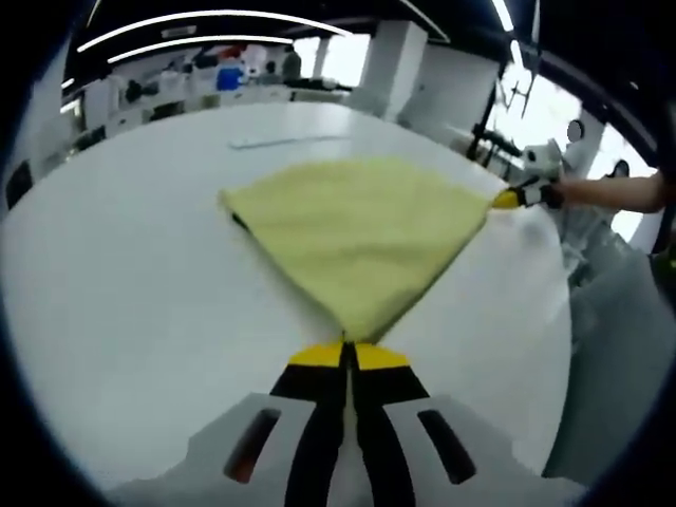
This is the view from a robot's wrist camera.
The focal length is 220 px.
how far away is the spot at [531, 249] from the camera in this shot -> 11.4 in
how far away is the spot at [157, 293] from the camera in this shot -> 4.7 in
how far away is the spot at [462, 85] from the camera in this shot -> 124.3 in
